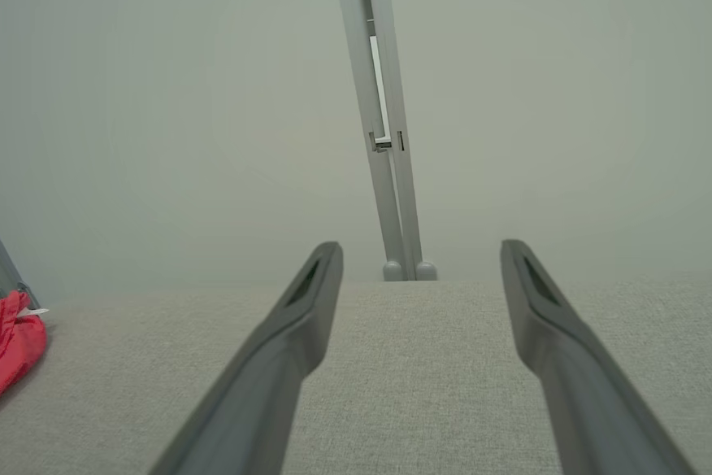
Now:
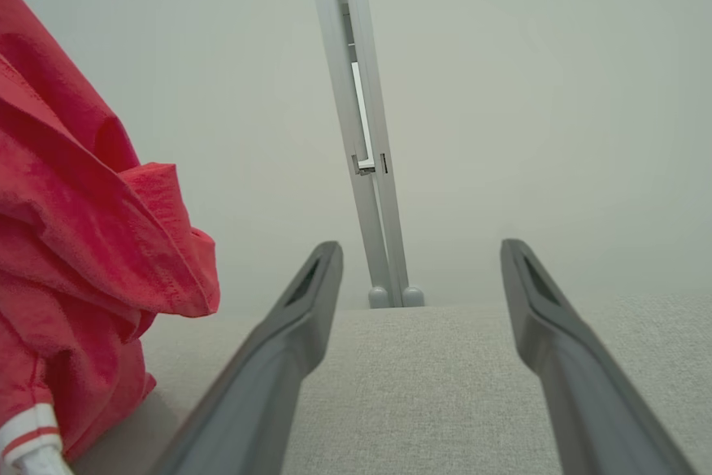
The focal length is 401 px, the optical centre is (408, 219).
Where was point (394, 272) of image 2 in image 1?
[408, 247]
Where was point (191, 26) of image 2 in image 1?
[211, 1]
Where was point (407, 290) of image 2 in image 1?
[421, 265]
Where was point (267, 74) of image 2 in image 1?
[286, 50]
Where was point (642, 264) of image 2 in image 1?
[651, 244]
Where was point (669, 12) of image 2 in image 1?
out of view
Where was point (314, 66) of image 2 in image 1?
[333, 42]
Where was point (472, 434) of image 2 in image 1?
[487, 395]
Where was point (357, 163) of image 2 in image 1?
[374, 140]
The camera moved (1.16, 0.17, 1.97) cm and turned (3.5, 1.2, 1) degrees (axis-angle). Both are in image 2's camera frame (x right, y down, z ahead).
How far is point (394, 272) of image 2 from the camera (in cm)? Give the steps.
In image 1: (408, 247)
Lens distortion: small
Corrected for the turn = (408, 247) rotated by (-3.5, -1.2, -1) degrees = (400, 272)
Parallax in x = 400 - 394 = 6 px, too small to triangulate
Estimated depth ≈ 78.1 cm
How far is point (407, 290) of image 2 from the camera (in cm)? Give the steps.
In image 1: (421, 265)
Lens distortion: small
Corrected for the turn = (421, 265) rotated by (-3.5, -1.2, -1) degrees = (414, 290)
Parallax in x = 414 - 407 = 7 px, too small to triangulate
Estimated depth ≈ 78.5 cm
